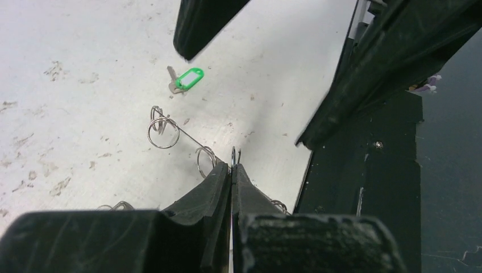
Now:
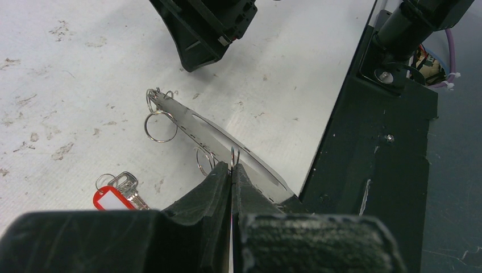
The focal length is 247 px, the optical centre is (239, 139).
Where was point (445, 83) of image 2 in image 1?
[427, 86]
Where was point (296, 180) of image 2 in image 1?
[290, 195]
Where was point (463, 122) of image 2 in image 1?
[449, 122]
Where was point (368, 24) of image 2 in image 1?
[348, 37]
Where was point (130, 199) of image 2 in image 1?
hidden
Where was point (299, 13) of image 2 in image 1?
[281, 32]
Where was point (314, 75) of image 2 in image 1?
[299, 90]
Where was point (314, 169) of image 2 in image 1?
[307, 182]
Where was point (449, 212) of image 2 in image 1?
[445, 213]
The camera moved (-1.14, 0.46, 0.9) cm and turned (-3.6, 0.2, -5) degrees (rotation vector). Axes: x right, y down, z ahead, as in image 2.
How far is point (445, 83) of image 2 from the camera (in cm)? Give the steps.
Same point in image 1: (427, 86)
Lens distortion: small
Without the rotation = (427, 86) rotated by (3.6, -0.2, 5) degrees = (433, 87)
Shift in x = 433 - 445 = -12 px
Pixels from centre = 433 - 239 = 194 px
Depth = (focal length * move right - pixels from centre * move ahead) / shift = (247 * (-1.14) - 194 * 0.9) / (-12) = (-281.58 - 174.6) / (-12) = -456.18 / (-12) = 38.0 cm
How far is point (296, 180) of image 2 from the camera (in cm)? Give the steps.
Same point in image 1: (290, 195)
Lens distortion: small
Without the rotation = (290, 195) rotated by (3.6, -0.2, 5) degrees = (284, 183)
Shift in x = 284 - 296 = -12 px
Pixels from centre = 284 - 239 = 45 px
Depth = (focal length * move right - pixels from centre * move ahead) / shift = (247 * (-1.14) - 45 * 0.9) / (-12) = (-281.58 - 40.5) / (-12) = -322.08 / (-12) = 26.8 cm
